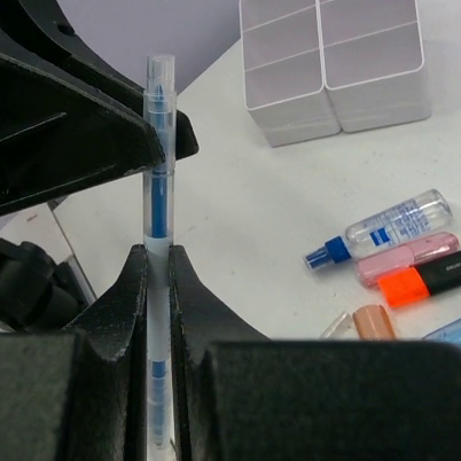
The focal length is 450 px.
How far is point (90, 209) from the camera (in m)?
0.708
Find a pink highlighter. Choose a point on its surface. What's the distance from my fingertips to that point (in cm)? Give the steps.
Where the fingertips would meet: at (160, 246), depth ≈ 14.9 cm
Pink highlighter: at (429, 248), depth ≈ 38.1 cm
Forward = object depth − fingertip depth = 38.1 − 14.9 = 23.2 cm
Right of the fingertips ≈ 22.7 cm
Down from the fingertips ≈ 2.9 cm
Total distance = √(forward² + right² + down²) = √(23.2² + 22.7² + 2.9²) = 32.6 cm
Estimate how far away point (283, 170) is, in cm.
54.0
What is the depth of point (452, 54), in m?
0.508
